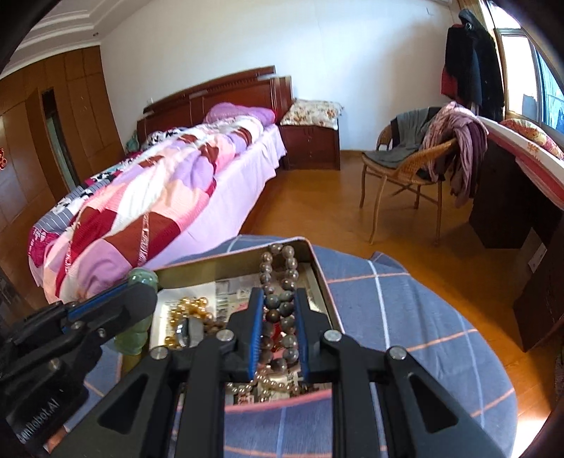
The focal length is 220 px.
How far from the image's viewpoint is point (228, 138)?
43.47 inches

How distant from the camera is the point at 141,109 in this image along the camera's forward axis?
2147 millimetres

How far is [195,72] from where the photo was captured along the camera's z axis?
1.772 meters

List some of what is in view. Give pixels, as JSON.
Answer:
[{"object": "dark bead bracelet", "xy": [282, 278]}, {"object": "bangle", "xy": [132, 341]}]

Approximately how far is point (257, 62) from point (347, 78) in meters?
0.909

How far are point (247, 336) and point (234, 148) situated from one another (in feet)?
3.909

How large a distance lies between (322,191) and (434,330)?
1.565 m

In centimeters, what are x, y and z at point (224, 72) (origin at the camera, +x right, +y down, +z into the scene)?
(-54.1, -179.7, 174.7)

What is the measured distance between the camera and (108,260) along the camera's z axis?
16.86 inches

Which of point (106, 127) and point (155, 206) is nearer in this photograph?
point (155, 206)

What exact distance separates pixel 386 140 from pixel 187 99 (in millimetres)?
2089

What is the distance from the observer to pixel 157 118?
2.053 m

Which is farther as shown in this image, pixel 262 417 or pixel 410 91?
pixel 410 91

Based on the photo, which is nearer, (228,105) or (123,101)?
(228,105)

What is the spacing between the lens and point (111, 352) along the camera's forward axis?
0.182m

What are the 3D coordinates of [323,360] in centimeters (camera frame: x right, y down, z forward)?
(1.7, 4.3, 6.8)

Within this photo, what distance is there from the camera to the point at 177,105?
1943 millimetres

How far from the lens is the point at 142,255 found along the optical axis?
0.503 m
